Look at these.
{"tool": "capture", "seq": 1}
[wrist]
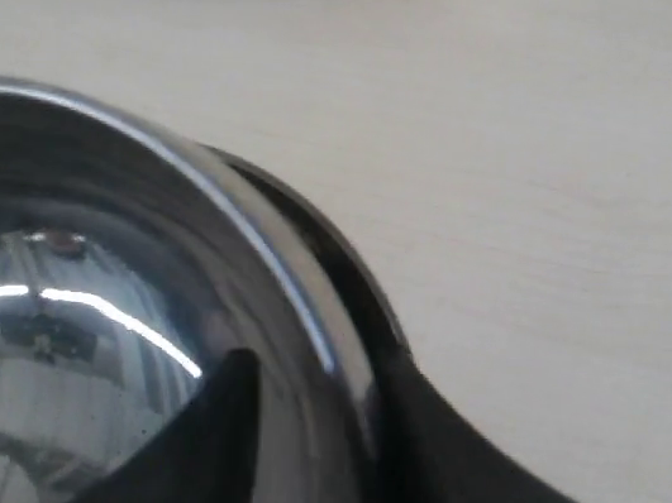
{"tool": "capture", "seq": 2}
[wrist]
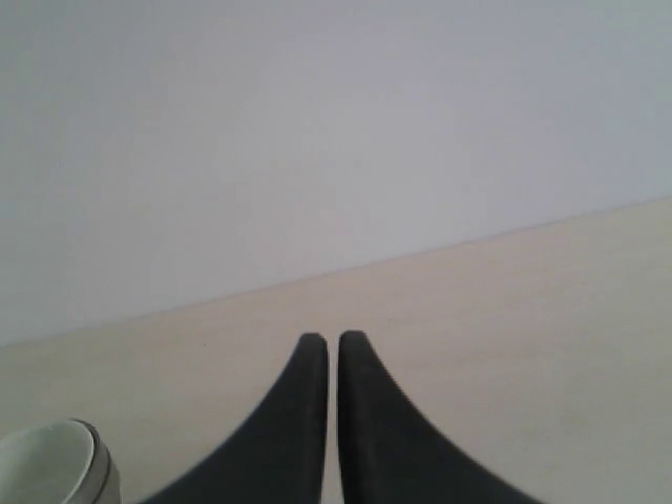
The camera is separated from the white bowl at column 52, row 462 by 39 cm.
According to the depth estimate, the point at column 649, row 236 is 58 cm from the camera.
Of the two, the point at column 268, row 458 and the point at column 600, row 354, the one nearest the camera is the point at column 268, row 458.
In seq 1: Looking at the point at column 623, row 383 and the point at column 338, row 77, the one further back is the point at column 338, row 77.
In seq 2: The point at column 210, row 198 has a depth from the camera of 65 cm.
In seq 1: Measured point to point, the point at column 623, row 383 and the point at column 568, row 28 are 10 cm apart.
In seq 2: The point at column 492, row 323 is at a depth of 51 cm.
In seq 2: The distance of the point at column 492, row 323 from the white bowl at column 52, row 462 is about 39 cm.
